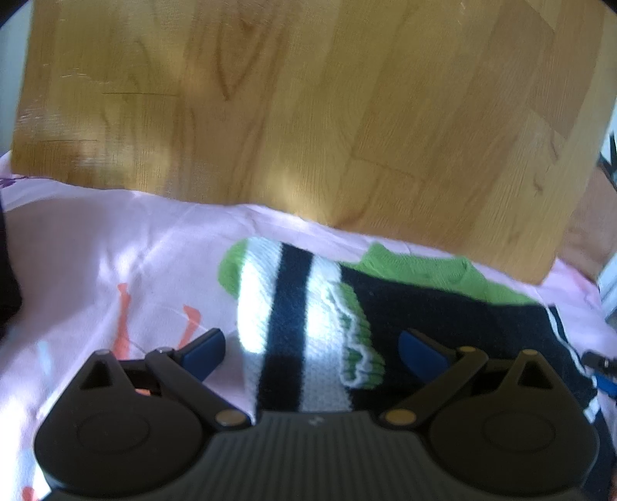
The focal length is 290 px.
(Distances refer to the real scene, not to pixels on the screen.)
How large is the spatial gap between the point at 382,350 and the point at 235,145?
0.215 m

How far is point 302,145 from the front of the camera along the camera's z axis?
0.251m

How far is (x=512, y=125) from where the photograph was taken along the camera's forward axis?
0.774 feet

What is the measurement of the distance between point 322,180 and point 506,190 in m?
0.227

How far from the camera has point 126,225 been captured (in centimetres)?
19.5

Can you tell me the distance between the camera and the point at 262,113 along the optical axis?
0.228m

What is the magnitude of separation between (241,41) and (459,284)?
0.302 meters

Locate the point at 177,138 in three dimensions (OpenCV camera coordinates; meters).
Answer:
(-0.128, -0.117, 0.227)

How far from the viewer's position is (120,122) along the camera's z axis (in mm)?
203

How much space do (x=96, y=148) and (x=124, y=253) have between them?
14.3 centimetres

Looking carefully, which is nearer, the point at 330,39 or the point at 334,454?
the point at 334,454

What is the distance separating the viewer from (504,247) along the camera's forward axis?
0.334 meters

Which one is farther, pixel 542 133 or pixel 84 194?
pixel 542 133

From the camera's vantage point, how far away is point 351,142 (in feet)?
0.828

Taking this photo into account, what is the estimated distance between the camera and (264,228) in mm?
253

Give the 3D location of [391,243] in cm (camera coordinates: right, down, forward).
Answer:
(8.5, -2.3, 31.1)

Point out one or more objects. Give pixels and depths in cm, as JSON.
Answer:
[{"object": "small knitted garment", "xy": [293, 308], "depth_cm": 14.1}, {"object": "pink sheet", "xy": [115, 262], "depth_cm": 16.2}, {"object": "wooden headboard", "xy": [308, 96], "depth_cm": 22.2}]

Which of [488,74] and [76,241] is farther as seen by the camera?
[488,74]
